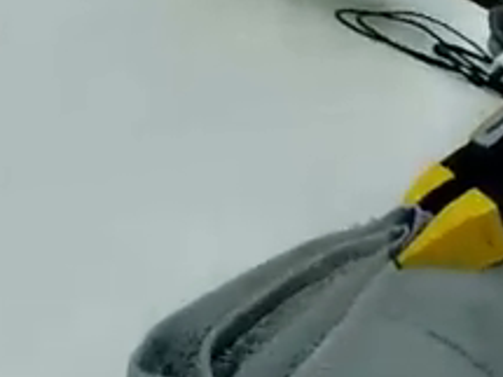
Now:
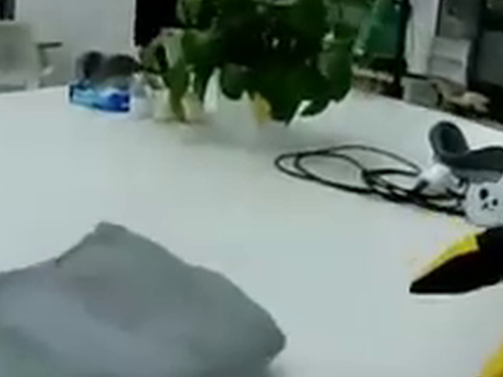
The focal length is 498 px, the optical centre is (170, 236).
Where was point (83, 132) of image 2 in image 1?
out of view
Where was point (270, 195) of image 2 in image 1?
[350, 55]
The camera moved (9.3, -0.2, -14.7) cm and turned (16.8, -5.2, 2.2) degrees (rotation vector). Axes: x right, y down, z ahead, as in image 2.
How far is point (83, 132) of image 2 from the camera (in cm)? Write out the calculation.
Match in image 1: out of view, so can't triangulate
Estimated depth ≈ 82.4 cm
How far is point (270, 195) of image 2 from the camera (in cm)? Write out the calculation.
Match in image 1: (350, 55)
Lens distortion: too large to triangulate
Estimated depth ≈ 61.4 cm
